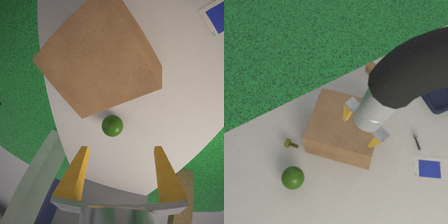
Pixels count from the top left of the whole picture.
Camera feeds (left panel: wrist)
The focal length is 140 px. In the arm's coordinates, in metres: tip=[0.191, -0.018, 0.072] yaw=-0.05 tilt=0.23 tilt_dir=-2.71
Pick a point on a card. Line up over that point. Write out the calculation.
Card: at (222, 15)
Where the gripper would land: (136, 95)
Gap right in the image ≈ 0.139 m
Gap up in the image ≈ 0.136 m
Image right, in the arm's axes = (cos(yaw), sin(yaw)) = (cos(-0.05), sin(-0.05)) = (0.999, -0.050)
Image up, in the arm's axes = (-sin(yaw), cos(yaw)) = (0.050, 0.999)
Move = gap right × image right + gap up × image up = 0.139 × (0.999, -0.050) + 0.136 × (0.050, 0.999) = (0.146, 0.129) m
Target = tip + move = (0.191, -0.018) + (0.146, 0.129) = (0.337, 0.111) m
Distance to move = √(0.146² + 0.129²) = 0.195 m
Lined up to begin with (within 0.02 m)? 0.195 ≥ 0.02, so no
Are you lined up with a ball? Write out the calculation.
Ball: at (112, 126)
Where the gripper would land: (136, 95)
Gap right in the image ≈ -0.062 m
Gap up in the image ≈ -0.122 m
Image right, in the arm's axes = (cos(yaw), sin(yaw)) = (cos(-0.05), sin(-0.05)) = (0.999, -0.050)
Image up, in the arm's axes = (-sin(yaw), cos(yaw)) = (0.050, 0.999)
Move = gap right × image right + gap up × image up = -0.062 × (0.999, -0.050) + (-0.122) × (0.050, 0.999) = (-0.068, -0.119) m
Target = tip + move = (0.191, -0.018) + (-0.068, -0.119) = (0.123, -0.137) m
Distance to move = √((-0.068)² + (-0.119)²) = 0.137 m
Lined up (within 0.02 m)? 0.137 ≥ 0.02, so no
